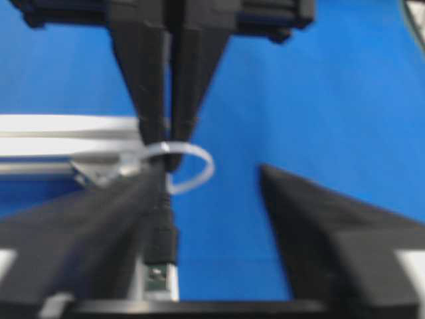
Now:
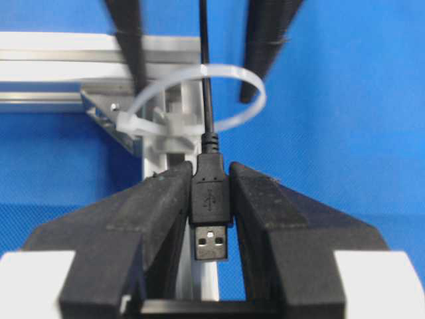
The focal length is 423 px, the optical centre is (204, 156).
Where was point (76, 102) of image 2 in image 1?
[67, 171]
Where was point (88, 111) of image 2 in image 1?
[76, 178]
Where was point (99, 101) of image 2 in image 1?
[86, 170]
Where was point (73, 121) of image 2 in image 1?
[63, 187]
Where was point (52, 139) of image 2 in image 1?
[44, 202]
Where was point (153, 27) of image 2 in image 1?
[133, 109]
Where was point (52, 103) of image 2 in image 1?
[46, 172]
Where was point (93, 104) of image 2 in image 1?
[81, 172]
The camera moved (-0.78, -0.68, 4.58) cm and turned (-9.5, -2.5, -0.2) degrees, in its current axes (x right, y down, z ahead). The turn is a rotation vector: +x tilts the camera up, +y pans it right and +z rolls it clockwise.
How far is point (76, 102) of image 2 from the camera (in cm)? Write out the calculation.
Match in image 1: (67, 171)
Lens distortion: small
Corrected for the turn = (67, 171) rotated by (9.5, 2.5, 0.2) degrees = (86, 100)
Shift in x = 86 - 76 = 10 px
Pixels from centre = 86 - 204 = -118 px
Depth = (focal length × move right - pixels from centre × move ahead) / shift = (423 × (-0.78) - (-118) × 4.58) / 10 = (-329.94 - (-540.44)) / 10 = 210.5 / 10 = 21.1 cm
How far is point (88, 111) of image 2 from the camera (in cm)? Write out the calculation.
Match in image 1: (76, 178)
Lens distortion: small
Corrected for the turn = (76, 178) rotated by (9.5, 2.5, 0.2) degrees = (95, 107)
Shift in x = 95 - 88 = 7 px, too small to triangulate
Depth ≈ 21.9 cm
